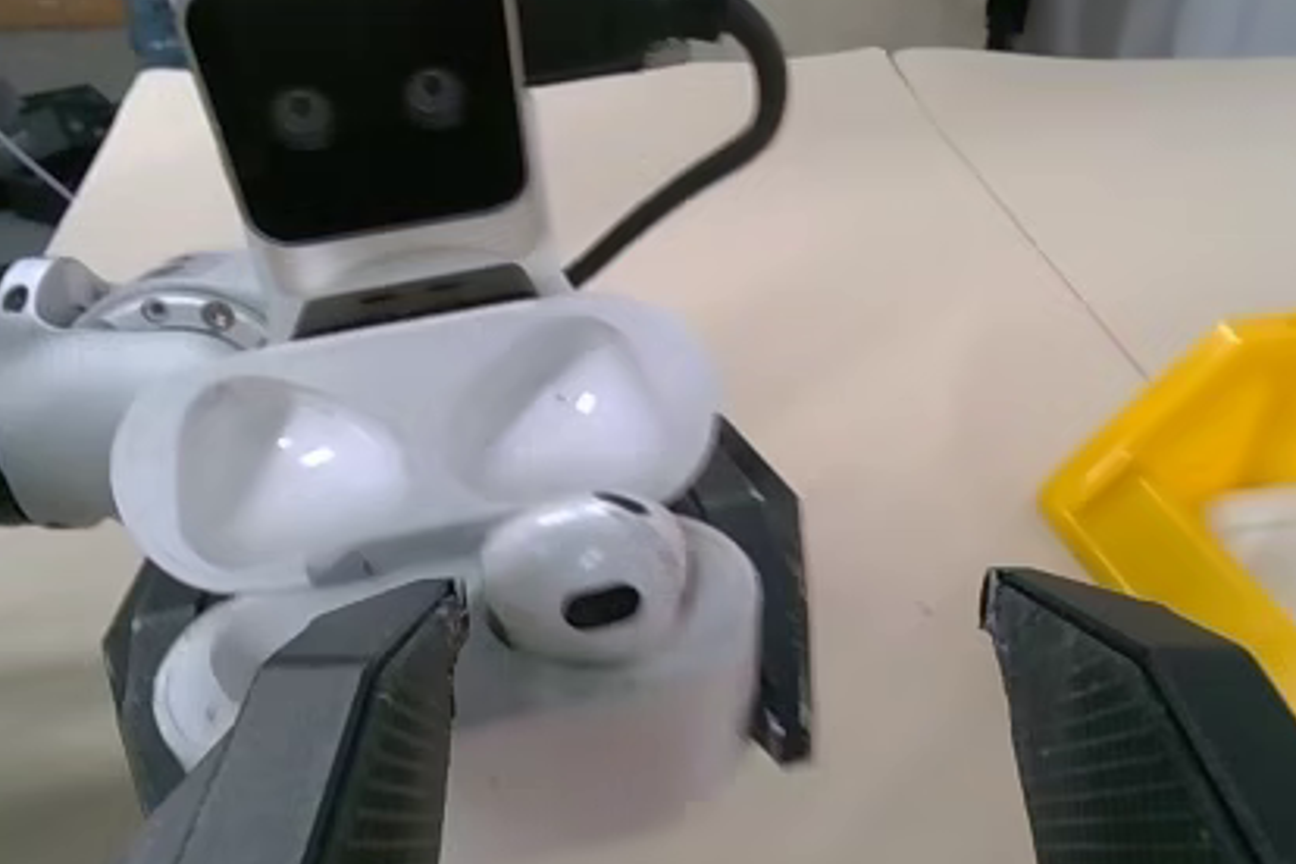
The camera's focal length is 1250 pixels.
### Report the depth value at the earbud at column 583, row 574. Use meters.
0.104

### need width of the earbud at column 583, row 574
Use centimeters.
1.8

